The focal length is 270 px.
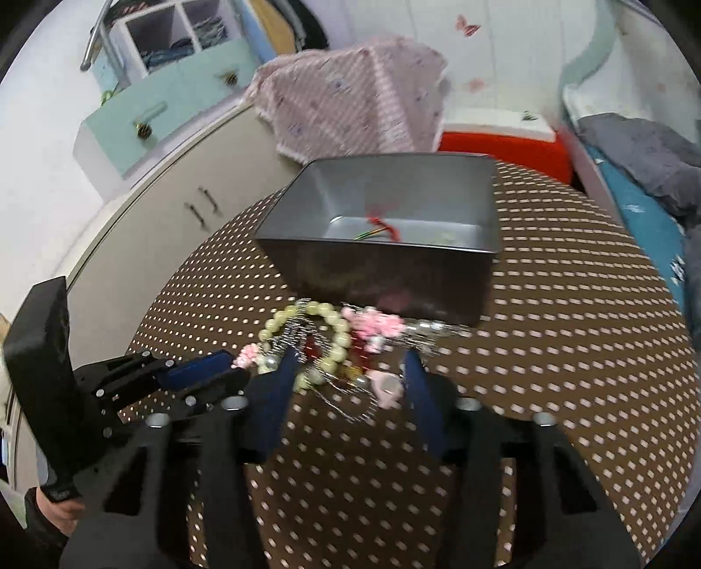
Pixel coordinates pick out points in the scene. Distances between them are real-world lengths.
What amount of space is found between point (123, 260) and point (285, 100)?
757 mm

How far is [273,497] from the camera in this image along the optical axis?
0.120 meters

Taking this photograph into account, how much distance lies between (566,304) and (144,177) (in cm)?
90.6

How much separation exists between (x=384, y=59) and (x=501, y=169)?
0.683 m

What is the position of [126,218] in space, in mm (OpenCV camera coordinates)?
(-565, -171, 501)

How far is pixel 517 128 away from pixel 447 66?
506 millimetres

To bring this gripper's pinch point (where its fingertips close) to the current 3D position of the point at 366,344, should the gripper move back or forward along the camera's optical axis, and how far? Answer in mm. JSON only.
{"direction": "forward", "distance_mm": 36}

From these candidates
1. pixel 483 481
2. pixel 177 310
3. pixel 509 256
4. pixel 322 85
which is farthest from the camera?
pixel 322 85

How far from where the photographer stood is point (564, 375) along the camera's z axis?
0.117m

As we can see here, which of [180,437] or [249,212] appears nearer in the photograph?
[180,437]

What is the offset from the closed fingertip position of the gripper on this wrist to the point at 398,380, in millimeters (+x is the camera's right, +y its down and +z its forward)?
(27, 17, 17)

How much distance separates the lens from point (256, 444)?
0.208 feet

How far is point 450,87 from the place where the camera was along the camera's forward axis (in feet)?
3.574

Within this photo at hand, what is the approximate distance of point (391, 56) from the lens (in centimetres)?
65.4

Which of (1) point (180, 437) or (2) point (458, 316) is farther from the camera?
(2) point (458, 316)

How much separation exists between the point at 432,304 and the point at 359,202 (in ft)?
0.398

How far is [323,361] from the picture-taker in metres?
0.156

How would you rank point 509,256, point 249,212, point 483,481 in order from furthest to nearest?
1. point 249,212
2. point 509,256
3. point 483,481

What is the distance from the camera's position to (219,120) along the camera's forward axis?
2.261 feet

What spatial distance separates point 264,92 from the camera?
2.489 ft

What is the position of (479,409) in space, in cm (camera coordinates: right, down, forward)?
(4.0, 3.8, 7.0)

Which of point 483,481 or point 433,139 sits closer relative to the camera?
point 483,481

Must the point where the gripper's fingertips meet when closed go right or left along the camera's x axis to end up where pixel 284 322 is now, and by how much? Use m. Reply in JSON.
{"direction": "left", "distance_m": 0.047}

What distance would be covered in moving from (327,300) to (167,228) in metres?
0.671

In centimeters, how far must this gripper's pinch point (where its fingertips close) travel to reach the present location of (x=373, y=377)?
2.9

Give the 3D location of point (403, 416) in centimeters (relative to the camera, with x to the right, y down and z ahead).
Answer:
(3.0, 7.3, 13.6)

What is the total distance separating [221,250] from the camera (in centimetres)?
28.5
